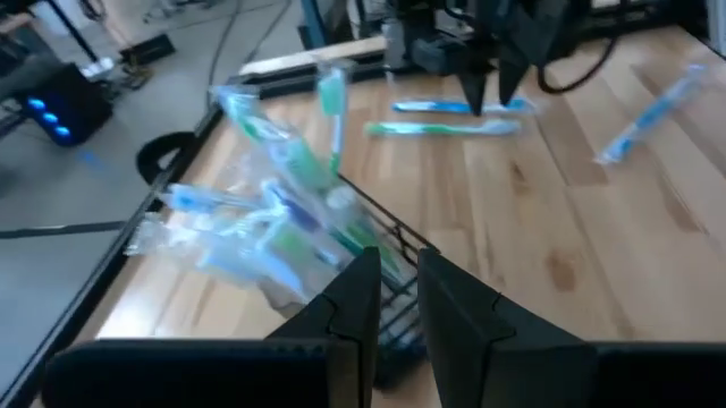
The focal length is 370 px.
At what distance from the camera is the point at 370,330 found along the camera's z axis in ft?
0.227

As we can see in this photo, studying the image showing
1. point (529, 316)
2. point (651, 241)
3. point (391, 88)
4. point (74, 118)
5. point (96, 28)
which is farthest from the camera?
point (96, 28)

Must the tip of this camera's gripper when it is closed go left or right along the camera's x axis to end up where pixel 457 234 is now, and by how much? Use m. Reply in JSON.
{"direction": "right", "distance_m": 0.081}

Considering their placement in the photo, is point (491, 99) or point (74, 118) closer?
point (491, 99)

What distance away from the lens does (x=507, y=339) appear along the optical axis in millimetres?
58

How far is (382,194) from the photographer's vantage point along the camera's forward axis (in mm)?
432

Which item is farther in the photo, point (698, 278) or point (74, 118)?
point (74, 118)

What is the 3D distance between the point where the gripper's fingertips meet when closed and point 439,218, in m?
0.282

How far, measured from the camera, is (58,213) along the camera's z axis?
2493mm

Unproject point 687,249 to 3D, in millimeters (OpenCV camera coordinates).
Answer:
(259, 34, 292)

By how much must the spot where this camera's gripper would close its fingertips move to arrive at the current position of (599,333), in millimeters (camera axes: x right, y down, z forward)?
(161, 73, 156)

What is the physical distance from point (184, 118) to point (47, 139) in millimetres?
1653

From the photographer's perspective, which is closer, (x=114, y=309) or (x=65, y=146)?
(x=114, y=309)

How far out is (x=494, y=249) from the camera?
33.9cm

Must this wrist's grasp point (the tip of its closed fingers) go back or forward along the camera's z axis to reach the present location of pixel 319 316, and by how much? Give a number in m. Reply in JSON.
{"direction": "back", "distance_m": 0.043}

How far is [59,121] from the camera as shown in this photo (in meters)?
3.170

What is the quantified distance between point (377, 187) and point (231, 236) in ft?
1.041

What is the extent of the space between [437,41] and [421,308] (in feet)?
1.093

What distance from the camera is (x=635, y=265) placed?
0.294 metres

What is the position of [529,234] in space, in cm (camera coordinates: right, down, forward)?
(15.2, 2.5, 34.1)

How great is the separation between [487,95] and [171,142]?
1.601ft

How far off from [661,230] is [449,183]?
19.6 centimetres

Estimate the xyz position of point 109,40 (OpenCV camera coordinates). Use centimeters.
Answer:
(-322.9, -211.3, 457.7)

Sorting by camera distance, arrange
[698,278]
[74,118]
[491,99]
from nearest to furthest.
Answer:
1. [698,278]
2. [491,99]
3. [74,118]

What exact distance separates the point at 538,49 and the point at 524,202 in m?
0.144

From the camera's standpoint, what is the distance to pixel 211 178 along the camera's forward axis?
0.547 m

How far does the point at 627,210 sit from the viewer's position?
1.092ft
